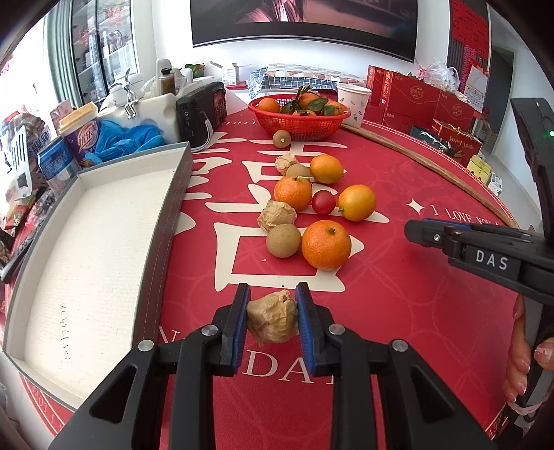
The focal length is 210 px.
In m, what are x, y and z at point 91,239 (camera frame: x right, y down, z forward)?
(-0.203, 0.003, 0.176)

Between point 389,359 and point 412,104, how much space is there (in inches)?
60.46

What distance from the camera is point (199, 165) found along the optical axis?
0.264 metres

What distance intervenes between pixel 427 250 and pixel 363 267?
79 millimetres

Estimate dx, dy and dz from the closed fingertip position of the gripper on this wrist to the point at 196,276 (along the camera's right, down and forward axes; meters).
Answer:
(-0.058, -0.004, 0.025)

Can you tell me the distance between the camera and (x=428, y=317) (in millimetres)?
124

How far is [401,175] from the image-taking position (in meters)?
0.251

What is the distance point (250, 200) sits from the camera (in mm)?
212

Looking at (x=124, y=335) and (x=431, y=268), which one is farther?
(x=431, y=268)

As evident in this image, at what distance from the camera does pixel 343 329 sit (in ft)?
0.249

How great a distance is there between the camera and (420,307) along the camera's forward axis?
13.1cm

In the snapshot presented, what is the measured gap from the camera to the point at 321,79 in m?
1.147

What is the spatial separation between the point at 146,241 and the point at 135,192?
9.6 cm

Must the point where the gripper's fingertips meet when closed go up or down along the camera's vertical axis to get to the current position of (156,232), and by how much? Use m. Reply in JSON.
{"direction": "up", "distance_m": 0.038}

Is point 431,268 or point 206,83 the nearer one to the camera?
point 431,268

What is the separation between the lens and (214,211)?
0.203 meters

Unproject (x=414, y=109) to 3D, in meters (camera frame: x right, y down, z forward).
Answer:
(0.941, -0.832, 0.973)

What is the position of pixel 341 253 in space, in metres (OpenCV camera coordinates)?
(0.048, 0.012, 0.141)

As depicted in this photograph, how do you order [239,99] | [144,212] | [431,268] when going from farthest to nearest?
[239,99]
[144,212]
[431,268]

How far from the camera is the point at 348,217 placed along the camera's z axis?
7.20 inches

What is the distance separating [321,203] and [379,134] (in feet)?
0.988

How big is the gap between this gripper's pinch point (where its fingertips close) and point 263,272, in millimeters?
29

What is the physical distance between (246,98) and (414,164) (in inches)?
58.12

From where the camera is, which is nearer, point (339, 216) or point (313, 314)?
point (313, 314)

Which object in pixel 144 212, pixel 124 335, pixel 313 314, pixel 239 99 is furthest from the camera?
pixel 239 99

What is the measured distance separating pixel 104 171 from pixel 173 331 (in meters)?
0.259

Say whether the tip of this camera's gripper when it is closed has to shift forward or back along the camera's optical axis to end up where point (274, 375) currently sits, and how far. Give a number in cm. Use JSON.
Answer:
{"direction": "back", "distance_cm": 2.2}
